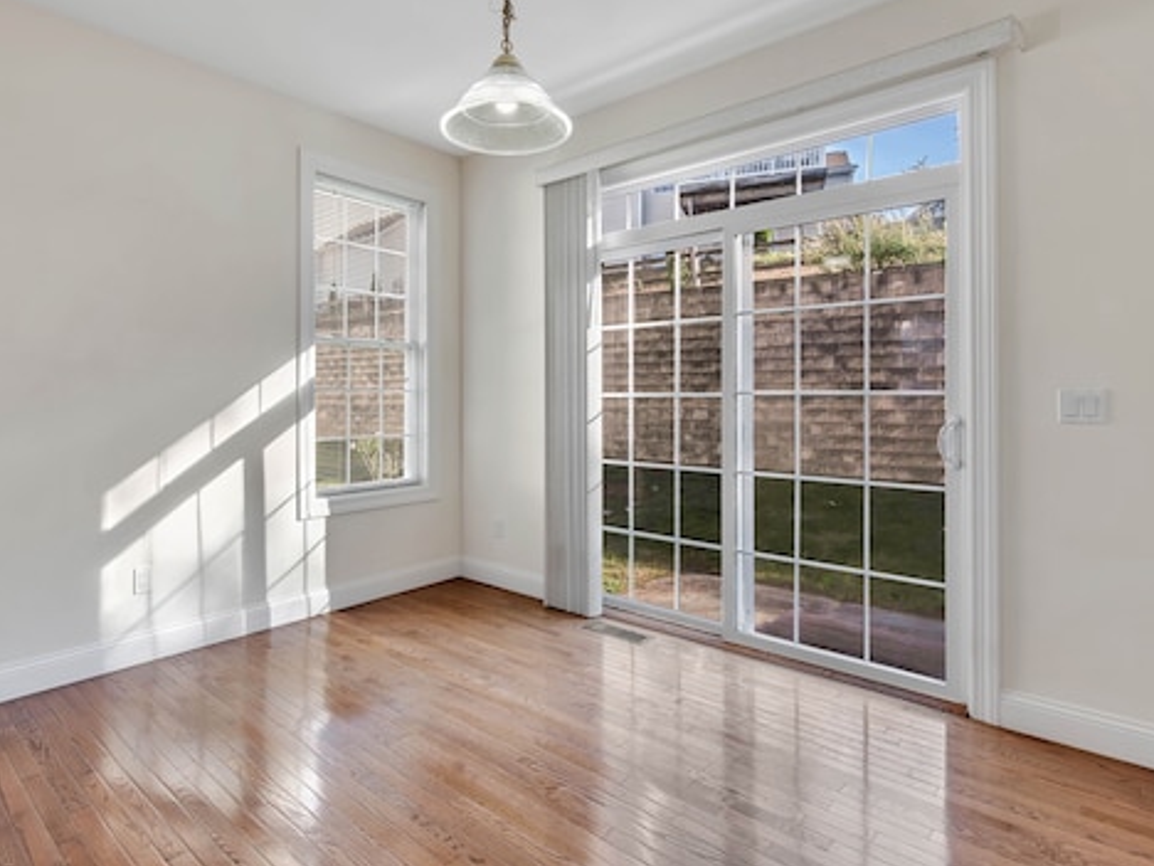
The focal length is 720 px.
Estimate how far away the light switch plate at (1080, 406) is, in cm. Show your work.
Edge pixels: (1057, 406), (1109, 406)
Physical size ~ 18.4 cm
Apparent size = 1109 - 1057 = 52 px
Distance = focal length * physical size / apparent size = 720 * 18.4 / 52 = 254.8 cm
